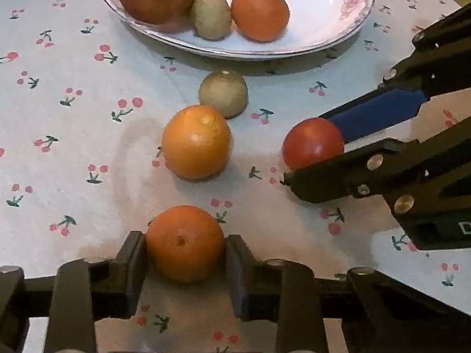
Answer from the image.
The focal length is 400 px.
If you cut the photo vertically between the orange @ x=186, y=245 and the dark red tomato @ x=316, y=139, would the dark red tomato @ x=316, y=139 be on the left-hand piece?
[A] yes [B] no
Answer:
B
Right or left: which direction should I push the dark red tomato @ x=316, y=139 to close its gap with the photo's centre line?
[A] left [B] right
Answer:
A
